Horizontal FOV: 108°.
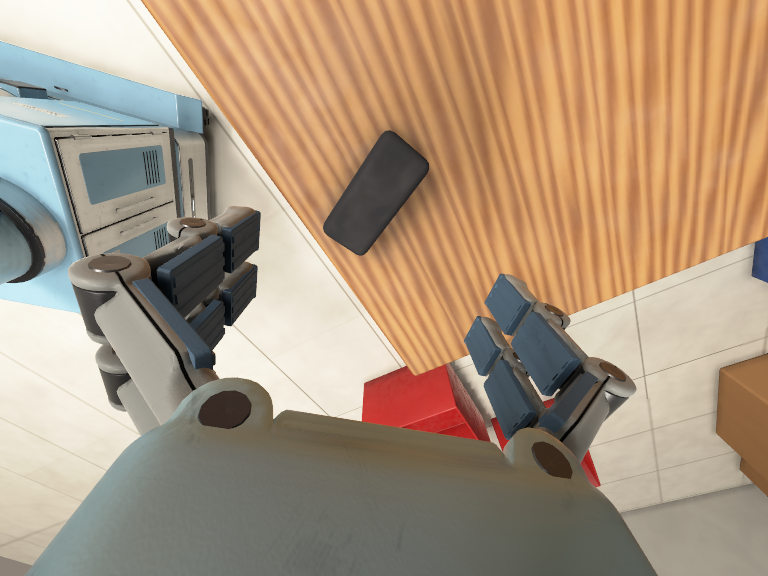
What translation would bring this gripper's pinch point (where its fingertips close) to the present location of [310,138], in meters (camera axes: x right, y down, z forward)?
(-0.075, -0.160, 0.156)

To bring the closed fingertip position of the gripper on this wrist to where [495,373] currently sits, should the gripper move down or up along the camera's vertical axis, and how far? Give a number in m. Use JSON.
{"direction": "down", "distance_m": 0.042}

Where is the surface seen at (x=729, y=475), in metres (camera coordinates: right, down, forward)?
(2.734, 1.484, 2.227)

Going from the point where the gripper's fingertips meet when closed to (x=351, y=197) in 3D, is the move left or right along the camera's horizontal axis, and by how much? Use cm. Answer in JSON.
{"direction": "left", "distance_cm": 3.0}

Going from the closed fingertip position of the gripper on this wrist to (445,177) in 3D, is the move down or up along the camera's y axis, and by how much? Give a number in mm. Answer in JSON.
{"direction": "up", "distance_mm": 126}

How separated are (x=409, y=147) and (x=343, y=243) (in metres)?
0.12

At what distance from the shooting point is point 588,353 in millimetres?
1551

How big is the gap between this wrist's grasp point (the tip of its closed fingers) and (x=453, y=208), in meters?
0.23

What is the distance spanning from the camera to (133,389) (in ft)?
0.26

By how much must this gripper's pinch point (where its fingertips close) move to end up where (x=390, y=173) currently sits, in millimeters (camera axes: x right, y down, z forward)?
(11, -114, 137)

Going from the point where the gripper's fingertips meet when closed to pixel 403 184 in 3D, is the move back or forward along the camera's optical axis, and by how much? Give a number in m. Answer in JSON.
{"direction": "forward", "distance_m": 0.142}

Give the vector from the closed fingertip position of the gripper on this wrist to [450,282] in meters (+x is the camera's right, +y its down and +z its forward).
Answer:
(0.098, -0.006, 0.248)

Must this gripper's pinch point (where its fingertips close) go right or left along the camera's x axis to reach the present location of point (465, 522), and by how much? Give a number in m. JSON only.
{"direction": "right", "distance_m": 0.016}

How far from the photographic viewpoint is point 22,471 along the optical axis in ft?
6.86

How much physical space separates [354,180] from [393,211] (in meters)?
0.05

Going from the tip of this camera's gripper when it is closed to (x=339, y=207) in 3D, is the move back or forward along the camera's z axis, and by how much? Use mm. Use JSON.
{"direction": "forward", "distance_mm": 156}

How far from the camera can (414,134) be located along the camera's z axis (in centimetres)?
30.4

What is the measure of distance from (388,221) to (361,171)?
5.9 cm

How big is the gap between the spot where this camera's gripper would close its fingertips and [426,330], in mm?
307

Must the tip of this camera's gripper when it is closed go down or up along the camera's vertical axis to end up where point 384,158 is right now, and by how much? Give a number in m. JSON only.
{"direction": "up", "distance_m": 0.126}
